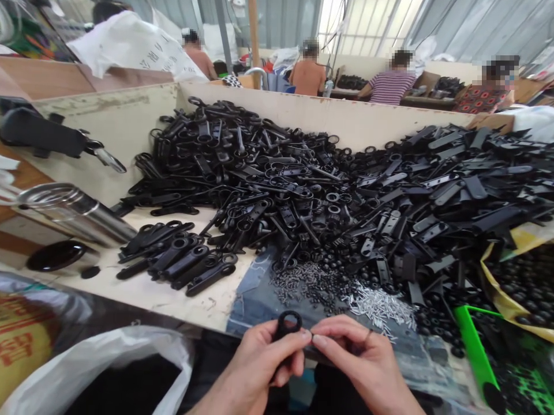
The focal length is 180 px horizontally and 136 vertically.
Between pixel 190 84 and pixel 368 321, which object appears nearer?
pixel 368 321

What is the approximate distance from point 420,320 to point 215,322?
1.119 ft

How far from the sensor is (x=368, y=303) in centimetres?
31.8

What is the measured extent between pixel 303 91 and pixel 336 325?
7.841 ft

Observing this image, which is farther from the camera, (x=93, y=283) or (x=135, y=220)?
(x=135, y=220)

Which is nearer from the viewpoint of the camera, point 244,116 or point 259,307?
point 259,307

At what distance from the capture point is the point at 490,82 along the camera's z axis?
1339 mm

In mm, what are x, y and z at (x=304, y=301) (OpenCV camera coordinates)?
(52, 224, 327)

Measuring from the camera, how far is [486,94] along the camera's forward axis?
1402 millimetres

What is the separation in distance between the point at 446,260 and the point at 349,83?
8.936 feet

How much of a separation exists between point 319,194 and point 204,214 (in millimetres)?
309

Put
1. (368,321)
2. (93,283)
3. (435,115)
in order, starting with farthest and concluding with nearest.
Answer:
(435,115) > (93,283) > (368,321)

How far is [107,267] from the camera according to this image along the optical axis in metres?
0.374

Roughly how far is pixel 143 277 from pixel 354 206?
17.94 inches

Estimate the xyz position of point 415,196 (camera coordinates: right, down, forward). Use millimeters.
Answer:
(303, -32, 381)

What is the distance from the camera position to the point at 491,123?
374 millimetres

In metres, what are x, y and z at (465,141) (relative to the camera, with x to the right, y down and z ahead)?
(0.403, -0.186, 0.365)

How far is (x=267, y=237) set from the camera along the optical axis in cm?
41.7

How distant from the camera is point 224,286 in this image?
34.6 centimetres

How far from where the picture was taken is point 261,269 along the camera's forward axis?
0.373 metres

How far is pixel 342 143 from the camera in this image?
520 millimetres

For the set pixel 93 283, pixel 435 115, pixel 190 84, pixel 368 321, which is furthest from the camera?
pixel 190 84

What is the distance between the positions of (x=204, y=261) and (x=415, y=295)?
393mm
